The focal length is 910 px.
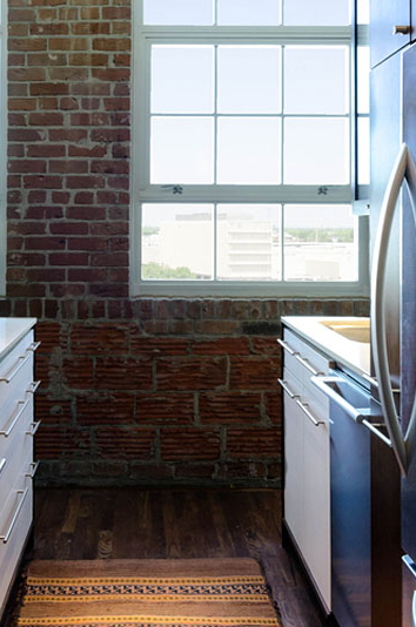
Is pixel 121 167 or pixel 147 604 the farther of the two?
pixel 121 167

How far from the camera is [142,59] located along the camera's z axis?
15.3 ft

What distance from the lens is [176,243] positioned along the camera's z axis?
4791mm

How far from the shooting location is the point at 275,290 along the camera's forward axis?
4832mm

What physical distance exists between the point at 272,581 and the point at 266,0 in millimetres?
2890

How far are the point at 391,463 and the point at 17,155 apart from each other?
119 inches

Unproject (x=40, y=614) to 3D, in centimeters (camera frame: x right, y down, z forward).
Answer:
(-58, 102, 323)

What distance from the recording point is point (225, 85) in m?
4.75

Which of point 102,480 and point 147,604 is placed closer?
point 147,604

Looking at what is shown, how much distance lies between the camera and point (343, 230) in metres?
4.89

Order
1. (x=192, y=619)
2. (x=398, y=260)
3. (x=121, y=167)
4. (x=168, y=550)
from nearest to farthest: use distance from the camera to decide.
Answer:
(x=398, y=260) < (x=192, y=619) < (x=168, y=550) < (x=121, y=167)

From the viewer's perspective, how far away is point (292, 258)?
4878 mm

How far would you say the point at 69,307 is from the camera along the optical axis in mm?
4690

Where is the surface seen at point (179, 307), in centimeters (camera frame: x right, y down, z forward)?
(-15, -4, 472)

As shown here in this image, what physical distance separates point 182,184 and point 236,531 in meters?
1.75

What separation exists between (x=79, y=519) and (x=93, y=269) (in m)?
1.24

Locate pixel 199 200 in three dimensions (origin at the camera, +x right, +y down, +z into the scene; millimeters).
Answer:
(-48, -604, 4785)

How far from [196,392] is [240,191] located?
3.51 feet

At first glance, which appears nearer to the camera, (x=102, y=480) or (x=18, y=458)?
(x=18, y=458)

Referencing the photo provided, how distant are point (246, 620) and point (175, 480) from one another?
156 centimetres

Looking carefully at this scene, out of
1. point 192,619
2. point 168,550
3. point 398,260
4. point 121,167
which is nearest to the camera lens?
point 398,260

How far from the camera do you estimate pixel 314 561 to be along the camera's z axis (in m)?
3.32

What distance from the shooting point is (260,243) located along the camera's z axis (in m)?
4.85
